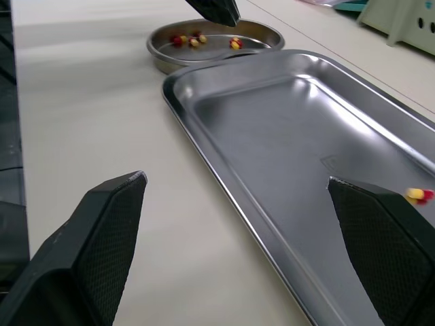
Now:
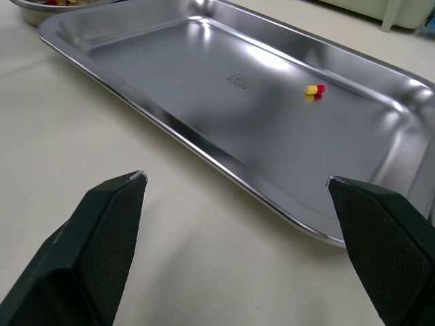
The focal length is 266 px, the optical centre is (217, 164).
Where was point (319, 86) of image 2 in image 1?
[426, 192]
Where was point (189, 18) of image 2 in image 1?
[297, 76]
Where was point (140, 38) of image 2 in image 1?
[245, 95]
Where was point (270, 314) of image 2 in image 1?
out of view
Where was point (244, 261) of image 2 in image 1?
out of view
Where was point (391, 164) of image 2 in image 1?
out of view
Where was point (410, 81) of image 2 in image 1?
out of view
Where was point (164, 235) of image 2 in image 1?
out of view
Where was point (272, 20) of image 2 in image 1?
[387, 96]
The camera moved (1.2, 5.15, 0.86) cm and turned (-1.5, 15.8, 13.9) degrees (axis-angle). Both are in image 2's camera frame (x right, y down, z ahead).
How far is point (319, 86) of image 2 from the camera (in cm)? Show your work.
Same point in image 1: (426, 192)
Lens distortion: too large to triangulate
Estimated depth ≈ 23.1 cm
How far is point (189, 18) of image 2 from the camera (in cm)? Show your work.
Same point in image 1: (297, 76)
Lens distortion: small
Without the rotation = (297, 76) rotated by (1.5, -15.8, -13.9) degrees = (199, 64)
Parallax in y = 64 − 18 = 46 px
Pixels from centre = 64 − 164 = -100 px
Depth = (focal length × move down − pixels from centre × move ahead) ÷ parallax = (266 × 5.15 − (-100) × 0.86) ÷ 46 = (1369.9 − (-86)) ÷ 46 = 1455.9 ÷ 46 = 31.7 cm
